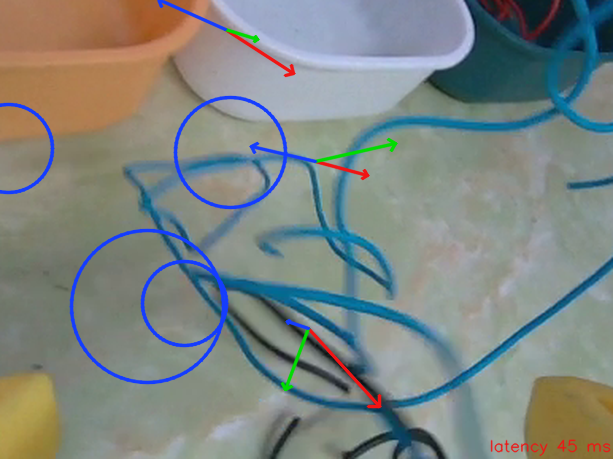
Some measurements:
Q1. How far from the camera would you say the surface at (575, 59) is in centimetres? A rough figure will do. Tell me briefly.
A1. That's 37 cm.

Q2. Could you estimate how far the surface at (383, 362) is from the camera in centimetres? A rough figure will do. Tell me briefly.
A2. About 28 cm from the camera.

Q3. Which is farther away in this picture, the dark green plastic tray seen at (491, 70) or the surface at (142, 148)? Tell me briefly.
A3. the dark green plastic tray seen at (491, 70)

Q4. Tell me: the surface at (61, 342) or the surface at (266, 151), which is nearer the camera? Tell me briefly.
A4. Pretty sure it's the surface at (61, 342).

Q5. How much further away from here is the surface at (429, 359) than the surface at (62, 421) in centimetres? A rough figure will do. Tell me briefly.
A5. 8 cm, approximately.

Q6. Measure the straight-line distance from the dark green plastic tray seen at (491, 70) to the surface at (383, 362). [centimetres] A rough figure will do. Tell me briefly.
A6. roughly 19 cm

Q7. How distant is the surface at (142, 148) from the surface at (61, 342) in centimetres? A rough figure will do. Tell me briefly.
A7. Straight line: 9 cm.

